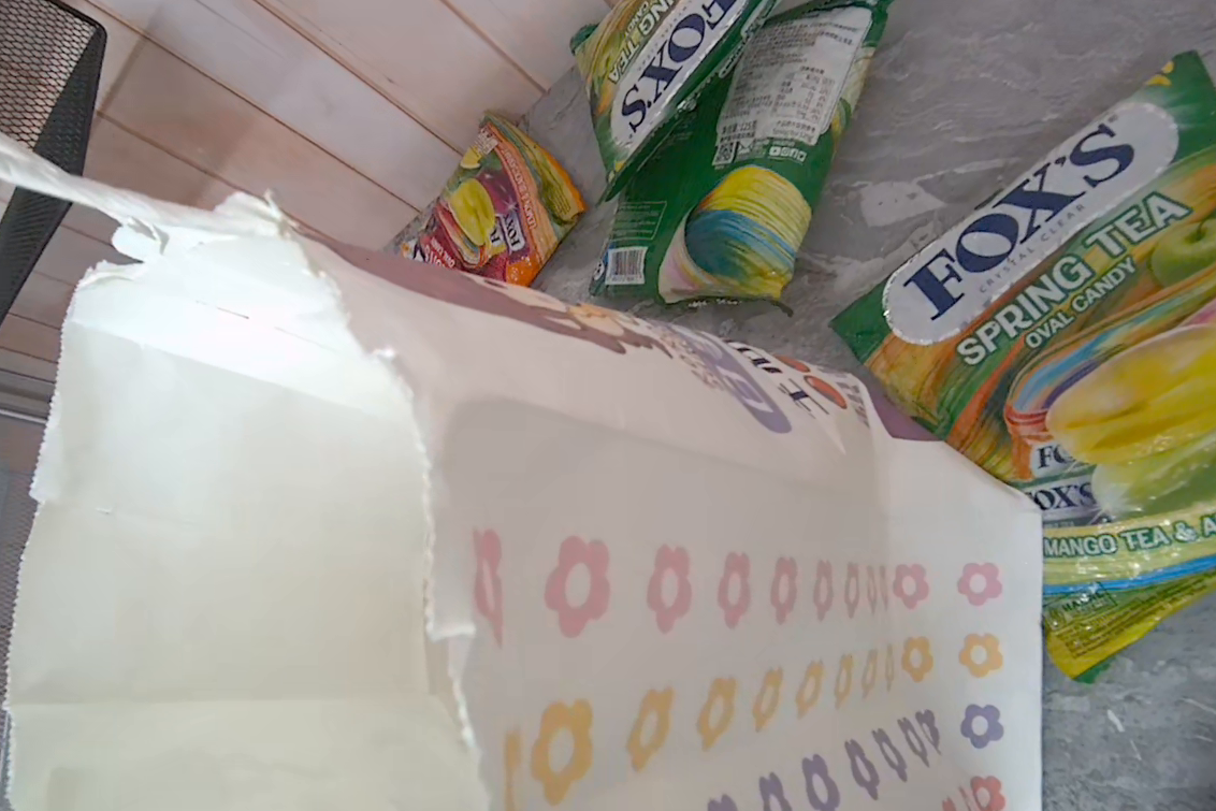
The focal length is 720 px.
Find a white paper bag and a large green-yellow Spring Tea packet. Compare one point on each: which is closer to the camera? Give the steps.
White paper bag: pixel (469, 555), depth ≈ 8.3 cm
Large green-yellow Spring Tea packet: pixel (1164, 336), depth ≈ 22.0 cm
Depths: 8.3 < 22.0
Closer to the camera: white paper bag
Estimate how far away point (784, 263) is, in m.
0.321
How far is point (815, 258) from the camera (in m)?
0.342
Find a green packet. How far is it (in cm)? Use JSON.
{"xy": [713, 211], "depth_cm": 34.6}
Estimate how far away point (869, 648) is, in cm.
16.7
